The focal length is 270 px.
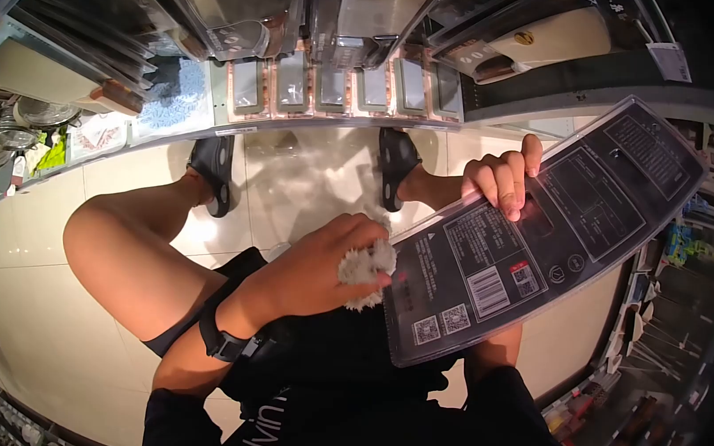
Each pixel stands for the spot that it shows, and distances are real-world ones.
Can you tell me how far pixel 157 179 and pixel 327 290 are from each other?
678mm

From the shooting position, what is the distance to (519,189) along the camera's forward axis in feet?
0.686

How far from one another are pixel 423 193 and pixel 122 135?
743 mm

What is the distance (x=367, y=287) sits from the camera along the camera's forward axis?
0.229 m

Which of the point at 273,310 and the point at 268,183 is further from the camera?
the point at 268,183

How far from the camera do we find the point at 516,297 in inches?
6.89

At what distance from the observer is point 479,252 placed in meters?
0.215

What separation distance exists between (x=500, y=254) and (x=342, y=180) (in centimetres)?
58.6

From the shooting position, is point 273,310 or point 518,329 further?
point 518,329

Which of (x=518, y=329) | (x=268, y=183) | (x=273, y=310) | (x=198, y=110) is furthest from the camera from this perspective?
(x=268, y=183)

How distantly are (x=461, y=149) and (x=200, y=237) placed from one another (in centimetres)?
83.4

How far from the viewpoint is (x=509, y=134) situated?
750 mm

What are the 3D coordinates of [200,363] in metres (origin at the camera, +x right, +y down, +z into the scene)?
(-0.167, 0.151, 0.229)

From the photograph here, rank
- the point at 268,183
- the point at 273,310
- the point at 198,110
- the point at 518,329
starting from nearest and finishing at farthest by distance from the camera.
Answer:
1. the point at 273,310
2. the point at 518,329
3. the point at 198,110
4. the point at 268,183

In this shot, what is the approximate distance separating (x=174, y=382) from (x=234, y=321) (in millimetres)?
121

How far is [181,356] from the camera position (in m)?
0.227

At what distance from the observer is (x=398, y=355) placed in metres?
0.205

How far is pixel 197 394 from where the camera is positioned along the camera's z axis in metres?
0.237

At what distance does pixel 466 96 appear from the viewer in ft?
2.617

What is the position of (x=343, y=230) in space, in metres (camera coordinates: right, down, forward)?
(-0.013, 0.007, 0.251)

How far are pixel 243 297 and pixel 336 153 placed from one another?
22.38 inches

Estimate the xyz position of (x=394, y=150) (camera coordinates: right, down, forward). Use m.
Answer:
(0.097, -0.183, 0.670)
